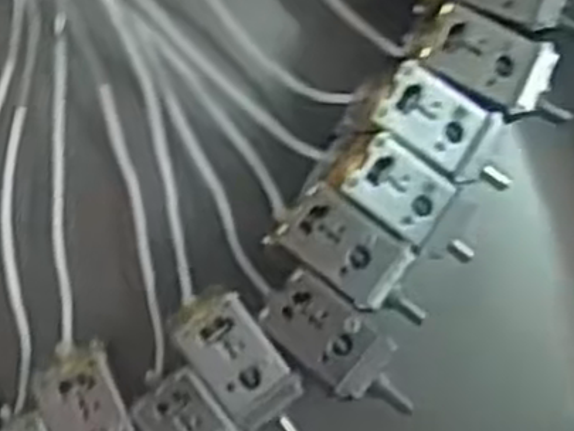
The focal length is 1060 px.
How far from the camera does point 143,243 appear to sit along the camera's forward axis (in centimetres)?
35.9

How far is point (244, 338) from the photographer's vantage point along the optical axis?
1.021 ft

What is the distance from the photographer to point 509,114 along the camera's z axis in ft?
1.07

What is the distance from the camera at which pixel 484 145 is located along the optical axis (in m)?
0.33

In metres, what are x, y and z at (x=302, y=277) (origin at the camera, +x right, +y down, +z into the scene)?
(0.005, 0.018, 0.315)

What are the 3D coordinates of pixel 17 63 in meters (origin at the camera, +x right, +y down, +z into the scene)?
(-0.090, -0.051, 0.352)

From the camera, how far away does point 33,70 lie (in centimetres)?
35.3

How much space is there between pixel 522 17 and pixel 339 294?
0.334 ft

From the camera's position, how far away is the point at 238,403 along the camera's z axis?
31.0 cm

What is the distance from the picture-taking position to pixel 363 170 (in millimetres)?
319

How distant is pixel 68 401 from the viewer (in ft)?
1.00

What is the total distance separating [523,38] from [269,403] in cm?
13.5

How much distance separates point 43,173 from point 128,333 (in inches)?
2.44

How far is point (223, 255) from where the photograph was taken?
0.37m

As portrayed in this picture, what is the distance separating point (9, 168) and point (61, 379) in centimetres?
8.6

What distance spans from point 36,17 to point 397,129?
0.13 m

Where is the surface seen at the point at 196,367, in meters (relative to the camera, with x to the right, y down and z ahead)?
(-0.027, 0.045, 0.309)
